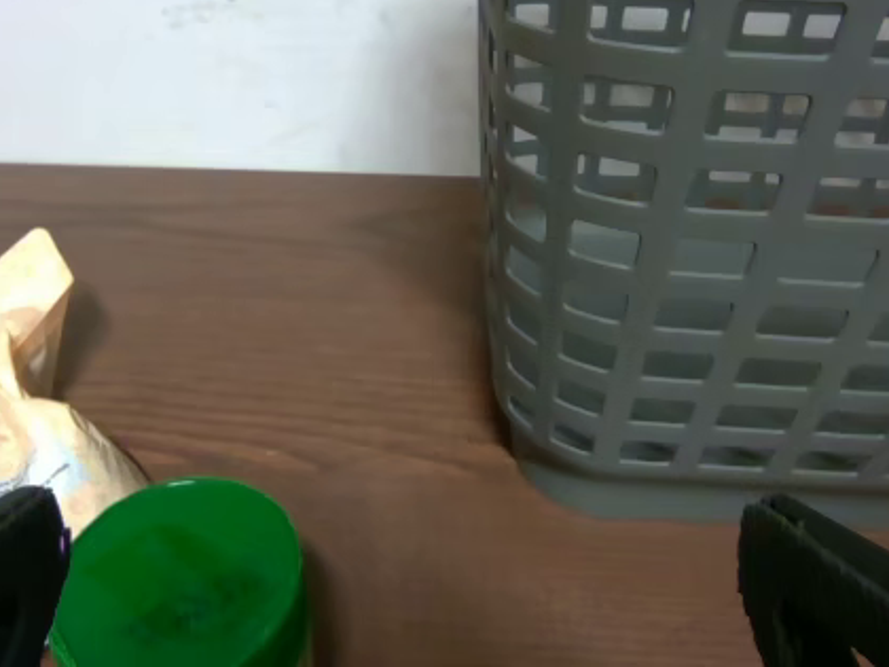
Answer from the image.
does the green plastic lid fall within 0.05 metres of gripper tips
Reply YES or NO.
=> NO
